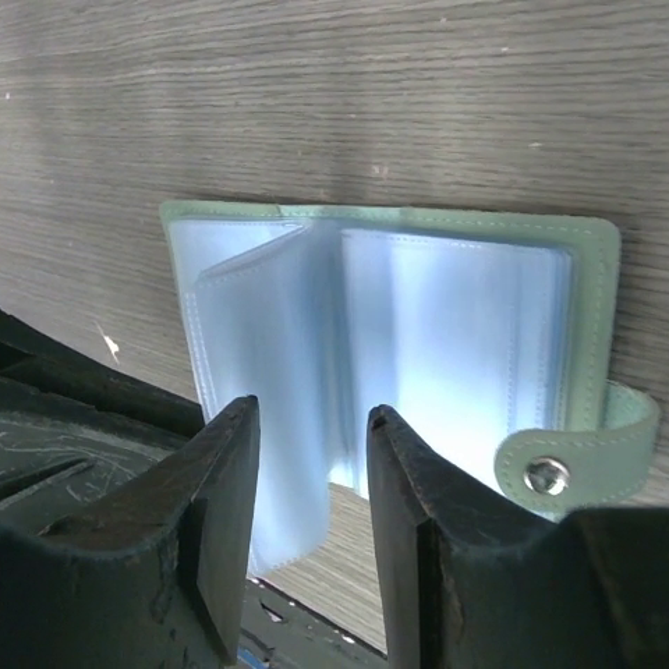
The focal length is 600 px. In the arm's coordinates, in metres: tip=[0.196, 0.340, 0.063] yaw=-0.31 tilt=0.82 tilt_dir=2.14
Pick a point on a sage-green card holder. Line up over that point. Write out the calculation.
Sage-green card holder: pixel (431, 312)
Where the gripper would land: (405, 359)
Gap right in the image ≈ 0.008 m
Gap up in the image ≈ 0.017 m
Image right, in the arm's axes = (cos(yaw), sin(yaw)) = (cos(-0.31), sin(-0.31)) = (0.952, -0.305)
Image up, in the arm's axes = (-sin(yaw), cos(yaw)) = (0.305, 0.952)
Move = gap right * image right + gap up * image up = 0.008 * (0.952, -0.305) + 0.017 * (0.305, 0.952) = (0.013, 0.014) m
Goal = tip + move = (0.196, 0.340) + (0.013, 0.014) = (0.209, 0.354) m
Length of the move = sqrt(0.013^2 + 0.014^2) = 0.019 m
Lined up already (within 0.02 m)? 0.019 < 0.02, so yes
